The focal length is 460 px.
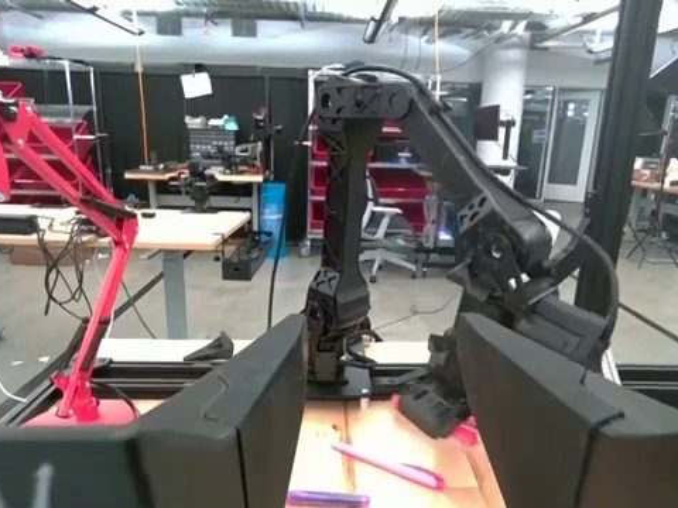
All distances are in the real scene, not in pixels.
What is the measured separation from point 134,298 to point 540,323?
3148mm

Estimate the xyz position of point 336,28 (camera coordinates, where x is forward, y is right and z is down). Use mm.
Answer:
(4664, -22, -2298)

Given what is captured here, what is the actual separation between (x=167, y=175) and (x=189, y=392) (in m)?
3.859

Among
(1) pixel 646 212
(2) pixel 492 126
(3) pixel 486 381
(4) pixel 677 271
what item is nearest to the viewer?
(3) pixel 486 381

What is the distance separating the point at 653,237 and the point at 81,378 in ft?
17.328

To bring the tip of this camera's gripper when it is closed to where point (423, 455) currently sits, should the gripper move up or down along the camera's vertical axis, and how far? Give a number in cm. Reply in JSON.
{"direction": "down", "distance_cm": 21.4}

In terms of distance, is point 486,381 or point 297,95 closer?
point 486,381

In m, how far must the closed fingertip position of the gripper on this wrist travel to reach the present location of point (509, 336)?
0.030

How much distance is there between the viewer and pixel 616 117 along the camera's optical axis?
54.2 cm

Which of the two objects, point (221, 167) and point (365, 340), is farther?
point (221, 167)

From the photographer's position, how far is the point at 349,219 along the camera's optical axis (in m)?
0.568

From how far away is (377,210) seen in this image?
3925mm

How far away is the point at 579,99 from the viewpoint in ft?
15.821

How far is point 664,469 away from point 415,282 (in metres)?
3.802

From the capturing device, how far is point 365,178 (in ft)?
1.842

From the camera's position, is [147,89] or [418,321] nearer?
[418,321]

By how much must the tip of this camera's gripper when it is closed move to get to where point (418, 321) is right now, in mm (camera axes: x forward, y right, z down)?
(2950, 523, 429)

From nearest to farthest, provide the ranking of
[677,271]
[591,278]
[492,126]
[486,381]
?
[486,381]
[591,278]
[492,126]
[677,271]

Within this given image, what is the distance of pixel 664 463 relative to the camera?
47 millimetres

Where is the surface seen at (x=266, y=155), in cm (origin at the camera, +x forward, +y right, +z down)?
(387.5, -61.4, -82.8)

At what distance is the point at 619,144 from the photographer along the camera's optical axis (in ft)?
1.792

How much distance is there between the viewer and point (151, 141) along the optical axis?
13.889 feet

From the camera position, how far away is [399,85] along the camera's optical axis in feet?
1.559

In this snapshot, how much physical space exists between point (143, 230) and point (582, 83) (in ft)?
15.891

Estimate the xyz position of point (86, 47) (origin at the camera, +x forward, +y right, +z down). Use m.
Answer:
(4.465, -2.456, -2.016)

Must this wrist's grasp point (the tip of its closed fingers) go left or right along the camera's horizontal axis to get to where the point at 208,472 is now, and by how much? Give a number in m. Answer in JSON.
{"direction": "left", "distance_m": 0.025}

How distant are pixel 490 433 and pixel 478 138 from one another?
4117 millimetres
